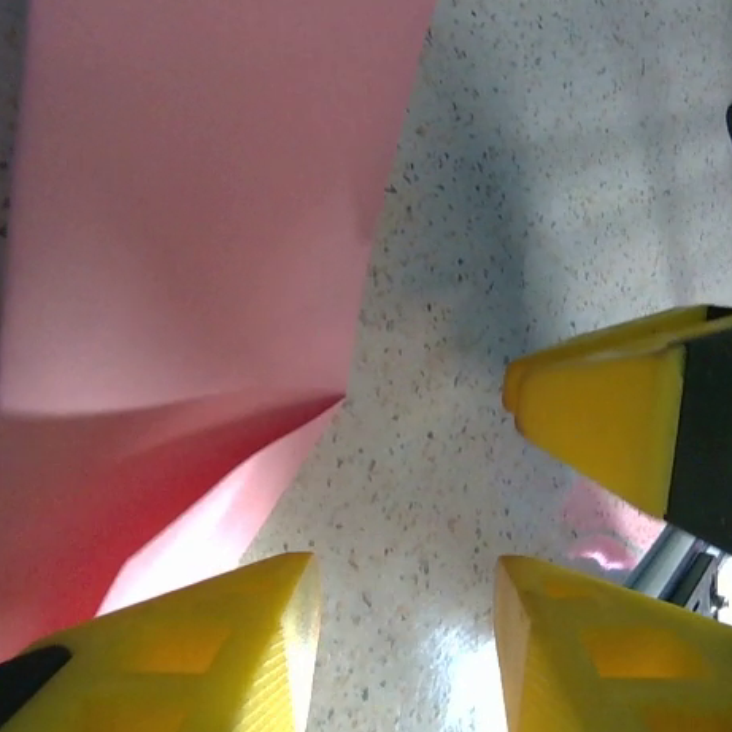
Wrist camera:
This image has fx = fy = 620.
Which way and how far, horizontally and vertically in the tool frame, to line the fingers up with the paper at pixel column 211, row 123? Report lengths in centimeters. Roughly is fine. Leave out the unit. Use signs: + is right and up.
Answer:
[-4, 6]
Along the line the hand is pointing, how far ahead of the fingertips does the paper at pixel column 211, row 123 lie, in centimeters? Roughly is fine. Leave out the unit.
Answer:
7
